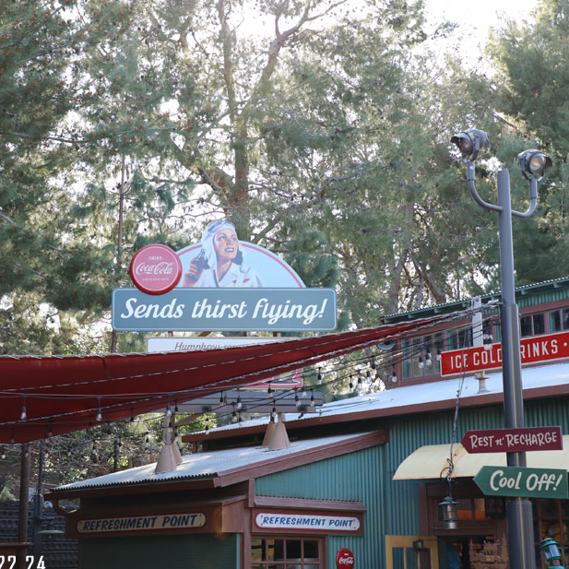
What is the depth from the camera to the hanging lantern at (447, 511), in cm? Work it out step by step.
Edge pixels: (448, 496), (449, 529)
Real span parallel to the image plane ≈ 38.0 cm
Span in the image = √((449 − 448)² + (529 − 496)²) = 33 px
Focal length ≈ 940 px
Distance from the camera = focal length × real span / span in the image = 940 × 38.0 / 33 = 1082.4 cm
